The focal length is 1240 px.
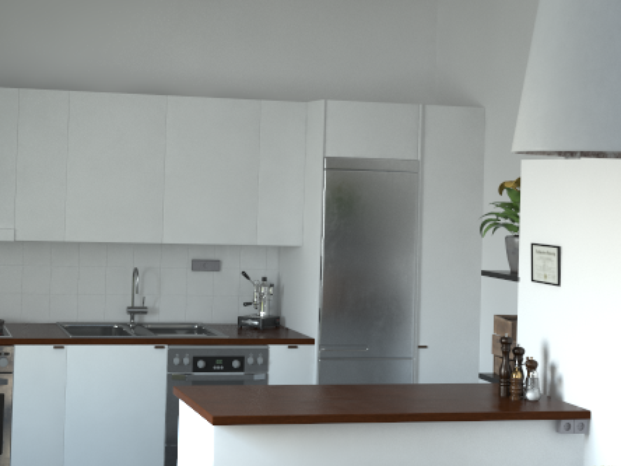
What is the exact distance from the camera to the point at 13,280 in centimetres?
771

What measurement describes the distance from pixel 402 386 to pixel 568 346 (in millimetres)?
784

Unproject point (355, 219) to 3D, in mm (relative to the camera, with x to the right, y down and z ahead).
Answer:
(272, -88, 7604)

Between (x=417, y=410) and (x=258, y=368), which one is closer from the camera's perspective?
(x=417, y=410)

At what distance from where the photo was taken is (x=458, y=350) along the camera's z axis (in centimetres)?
790

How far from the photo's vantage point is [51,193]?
24.0 ft

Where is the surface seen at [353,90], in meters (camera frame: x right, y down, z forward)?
(0.29, -0.96, 8.38)

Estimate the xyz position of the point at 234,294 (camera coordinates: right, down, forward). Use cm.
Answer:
(-50, 40, 819)

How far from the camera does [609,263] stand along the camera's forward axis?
17.7ft

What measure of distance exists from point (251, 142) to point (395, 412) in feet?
9.34

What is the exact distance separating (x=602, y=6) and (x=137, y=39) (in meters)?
5.26

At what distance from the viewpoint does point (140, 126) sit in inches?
294

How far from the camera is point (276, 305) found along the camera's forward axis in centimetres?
828

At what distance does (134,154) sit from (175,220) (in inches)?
18.7

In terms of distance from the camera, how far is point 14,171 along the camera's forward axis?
285 inches

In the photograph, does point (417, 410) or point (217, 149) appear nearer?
point (417, 410)

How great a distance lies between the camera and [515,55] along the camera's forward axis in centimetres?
752

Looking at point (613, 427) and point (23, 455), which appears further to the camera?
point (23, 455)

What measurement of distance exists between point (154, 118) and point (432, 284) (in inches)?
79.0

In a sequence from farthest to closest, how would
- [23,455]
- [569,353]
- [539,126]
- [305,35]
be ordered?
[305,35] → [23,455] → [569,353] → [539,126]

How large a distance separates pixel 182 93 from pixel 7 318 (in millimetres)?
1823

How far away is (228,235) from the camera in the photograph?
7.67 m

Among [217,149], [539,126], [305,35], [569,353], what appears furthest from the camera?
[305,35]
